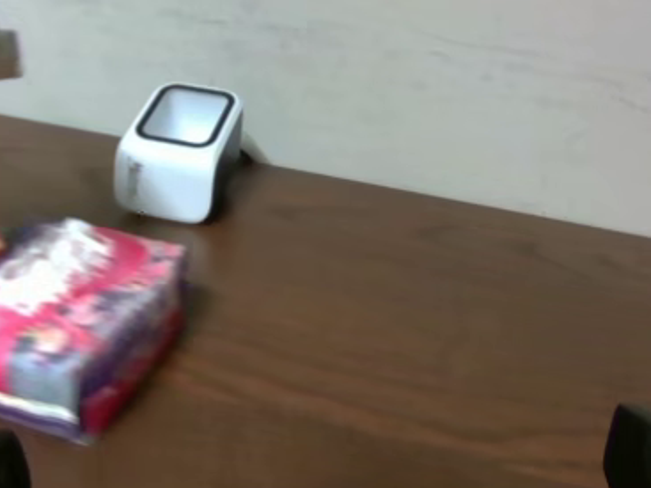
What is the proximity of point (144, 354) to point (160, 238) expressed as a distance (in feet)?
0.550

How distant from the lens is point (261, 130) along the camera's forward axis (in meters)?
0.607

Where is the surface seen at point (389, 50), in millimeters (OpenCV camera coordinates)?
(59, -181, 547)

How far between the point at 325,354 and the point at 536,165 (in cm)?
32.3

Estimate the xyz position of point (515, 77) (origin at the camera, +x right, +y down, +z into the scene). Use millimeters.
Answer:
(173, -152, 537)

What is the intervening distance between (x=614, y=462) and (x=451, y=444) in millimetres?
237

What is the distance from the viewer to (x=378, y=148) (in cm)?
59.2

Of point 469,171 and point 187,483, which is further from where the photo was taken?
point 469,171

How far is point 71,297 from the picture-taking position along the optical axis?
29.8 cm

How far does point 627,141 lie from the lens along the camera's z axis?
54.6 cm

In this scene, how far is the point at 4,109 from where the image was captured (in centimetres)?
65.1

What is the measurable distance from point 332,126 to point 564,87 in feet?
0.719

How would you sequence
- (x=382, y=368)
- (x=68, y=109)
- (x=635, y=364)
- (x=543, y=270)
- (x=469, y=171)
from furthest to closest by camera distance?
(x=68, y=109), (x=469, y=171), (x=543, y=270), (x=635, y=364), (x=382, y=368)

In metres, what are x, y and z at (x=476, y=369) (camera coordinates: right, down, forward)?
(0.098, 0.082, 0.376)

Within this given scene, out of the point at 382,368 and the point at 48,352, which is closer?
the point at 48,352

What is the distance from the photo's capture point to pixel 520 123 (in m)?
0.556

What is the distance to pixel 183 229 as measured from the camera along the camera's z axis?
0.483 m

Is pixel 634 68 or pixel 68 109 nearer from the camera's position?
pixel 634 68

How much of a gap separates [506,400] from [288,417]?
13.6 cm

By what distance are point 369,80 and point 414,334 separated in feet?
0.899

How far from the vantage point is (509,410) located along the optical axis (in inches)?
13.67

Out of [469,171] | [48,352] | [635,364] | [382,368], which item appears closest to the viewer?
[48,352]

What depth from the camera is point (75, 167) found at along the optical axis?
0.560 metres
